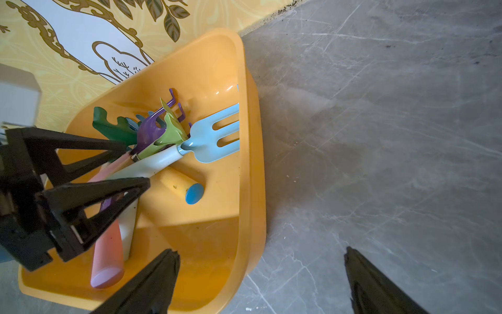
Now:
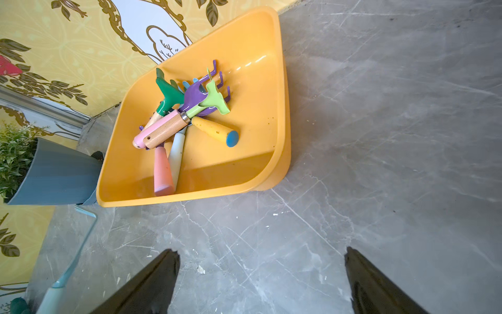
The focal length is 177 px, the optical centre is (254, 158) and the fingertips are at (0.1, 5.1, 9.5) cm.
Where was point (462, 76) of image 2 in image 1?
[488, 135]
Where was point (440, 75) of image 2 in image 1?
[458, 130]
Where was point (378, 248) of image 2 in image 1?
out of view
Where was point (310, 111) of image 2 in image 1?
[291, 163]
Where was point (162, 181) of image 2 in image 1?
[103, 263]
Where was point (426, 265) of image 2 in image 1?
out of view
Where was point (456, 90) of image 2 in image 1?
[482, 155]
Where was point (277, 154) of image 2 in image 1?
[239, 262]
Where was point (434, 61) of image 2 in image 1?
[447, 109]
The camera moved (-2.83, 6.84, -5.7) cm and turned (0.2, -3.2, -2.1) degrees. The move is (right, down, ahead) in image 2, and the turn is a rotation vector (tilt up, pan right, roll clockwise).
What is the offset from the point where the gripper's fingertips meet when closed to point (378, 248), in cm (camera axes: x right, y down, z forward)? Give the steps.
In image 1: out of view, so can't triangulate
Estimated depth ~ 17.0 cm
Right of the camera ~ 12.0 cm
Down from the camera ~ 8.2 cm
From the fingertips = (right, down, depth) - fingertips = (12.0, 8.2, 17.0) - (0.1, 5.1, 9.5) = (11.9, 3.1, 7.5) cm
Between the fingers? no
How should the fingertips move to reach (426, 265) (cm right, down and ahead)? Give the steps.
In image 1: out of view, so can't triangulate
Estimated depth ~ 15.2 cm
Right of the camera ~ 14.9 cm
Down from the camera ~ 8.7 cm
From the fingertips = (right, down, depth) - fingertips = (14.9, 8.7, 15.2) - (0.1, 5.1, 9.5) = (14.8, 3.6, 5.7) cm
Between the fingers? no
